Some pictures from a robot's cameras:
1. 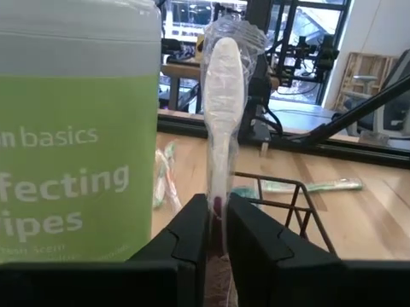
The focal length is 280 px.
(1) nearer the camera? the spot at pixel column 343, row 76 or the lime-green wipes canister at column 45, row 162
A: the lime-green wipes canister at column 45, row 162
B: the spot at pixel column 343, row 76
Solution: A: the lime-green wipes canister at column 45, row 162
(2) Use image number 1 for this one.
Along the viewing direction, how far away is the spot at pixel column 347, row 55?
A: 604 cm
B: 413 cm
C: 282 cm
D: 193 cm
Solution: B: 413 cm
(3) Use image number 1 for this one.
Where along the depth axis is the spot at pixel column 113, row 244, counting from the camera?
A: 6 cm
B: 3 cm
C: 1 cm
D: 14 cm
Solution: D: 14 cm
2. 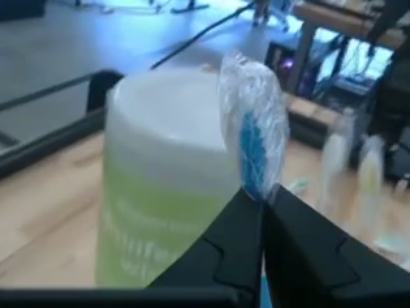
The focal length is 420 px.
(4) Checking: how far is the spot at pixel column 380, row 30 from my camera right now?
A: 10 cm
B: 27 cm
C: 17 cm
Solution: B: 27 cm
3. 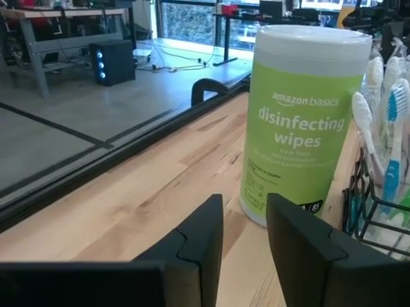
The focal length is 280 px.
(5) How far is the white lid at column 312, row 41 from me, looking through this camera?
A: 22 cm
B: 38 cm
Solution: A: 22 cm
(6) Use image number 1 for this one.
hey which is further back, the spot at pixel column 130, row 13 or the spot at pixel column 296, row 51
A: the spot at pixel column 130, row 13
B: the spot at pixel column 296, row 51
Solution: B: the spot at pixel column 296, row 51
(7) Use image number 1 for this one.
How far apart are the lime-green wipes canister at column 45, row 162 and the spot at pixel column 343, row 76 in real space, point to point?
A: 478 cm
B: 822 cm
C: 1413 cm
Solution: A: 478 cm
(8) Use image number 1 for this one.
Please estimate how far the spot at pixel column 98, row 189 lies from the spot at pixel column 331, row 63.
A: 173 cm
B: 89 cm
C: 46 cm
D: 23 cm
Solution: A: 173 cm
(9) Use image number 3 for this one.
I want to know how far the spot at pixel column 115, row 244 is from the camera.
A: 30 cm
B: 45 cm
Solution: A: 30 cm
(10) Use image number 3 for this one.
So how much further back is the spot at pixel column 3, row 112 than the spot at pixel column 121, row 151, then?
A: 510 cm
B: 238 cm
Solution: B: 238 cm
